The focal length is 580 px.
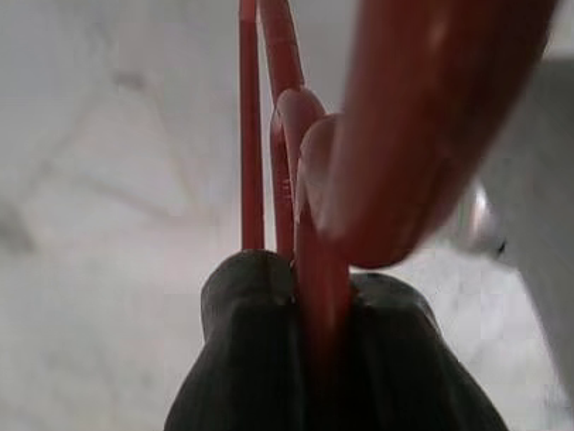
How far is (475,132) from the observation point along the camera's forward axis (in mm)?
77

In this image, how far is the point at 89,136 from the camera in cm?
62.1

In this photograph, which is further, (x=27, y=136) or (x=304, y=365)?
(x=27, y=136)

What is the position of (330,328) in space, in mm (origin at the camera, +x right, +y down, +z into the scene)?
(5, 14, 74)

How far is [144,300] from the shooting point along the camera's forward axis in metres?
0.69

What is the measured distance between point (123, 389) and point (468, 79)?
2.464 feet

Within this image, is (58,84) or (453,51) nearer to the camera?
(453,51)

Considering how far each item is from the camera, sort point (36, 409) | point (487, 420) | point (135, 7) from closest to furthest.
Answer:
point (487, 420), point (135, 7), point (36, 409)

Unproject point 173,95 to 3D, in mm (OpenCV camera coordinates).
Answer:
(-121, -127, 602)

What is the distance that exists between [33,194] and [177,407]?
2.111 ft

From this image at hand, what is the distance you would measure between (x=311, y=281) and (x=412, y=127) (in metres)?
0.03

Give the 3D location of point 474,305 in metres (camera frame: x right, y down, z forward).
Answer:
(0.219, 0.106, 0.682)

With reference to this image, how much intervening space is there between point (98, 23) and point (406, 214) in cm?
58.2

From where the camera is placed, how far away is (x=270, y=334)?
0.07 meters

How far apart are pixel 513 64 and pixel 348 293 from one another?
0.120ft

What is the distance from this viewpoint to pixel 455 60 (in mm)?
73

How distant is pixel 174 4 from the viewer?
1.887ft

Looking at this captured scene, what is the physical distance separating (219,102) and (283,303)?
54.8 centimetres

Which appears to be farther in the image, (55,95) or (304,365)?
(55,95)

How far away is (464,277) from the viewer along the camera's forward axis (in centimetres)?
66.6

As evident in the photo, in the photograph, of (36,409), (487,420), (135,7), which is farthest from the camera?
(36,409)

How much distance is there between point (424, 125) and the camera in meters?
0.08

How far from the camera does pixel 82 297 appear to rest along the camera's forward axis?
69.3 cm
